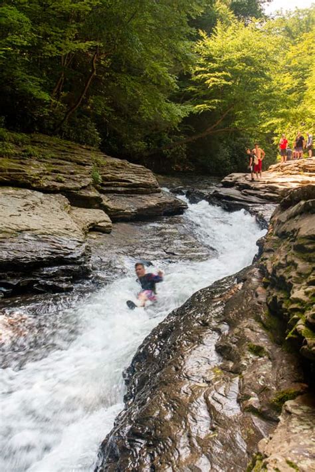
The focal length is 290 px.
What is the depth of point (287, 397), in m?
2.365
